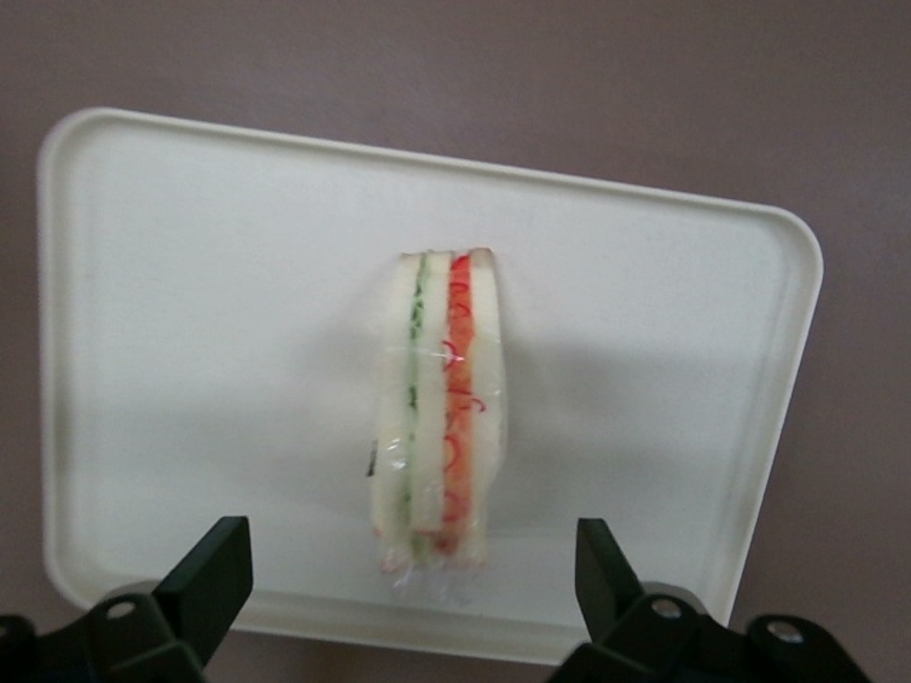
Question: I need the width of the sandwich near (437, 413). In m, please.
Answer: Somewhere near 0.053m.

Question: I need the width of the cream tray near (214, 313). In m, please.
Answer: Somewhere near 0.272m.

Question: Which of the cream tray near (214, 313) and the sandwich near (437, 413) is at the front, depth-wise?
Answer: Pretty sure it's the sandwich.

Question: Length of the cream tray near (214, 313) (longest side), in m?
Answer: I make the cream tray near (214, 313) about 0.389m.

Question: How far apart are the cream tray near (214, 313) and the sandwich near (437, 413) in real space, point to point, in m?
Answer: Roughly 0.139m in a straight line.

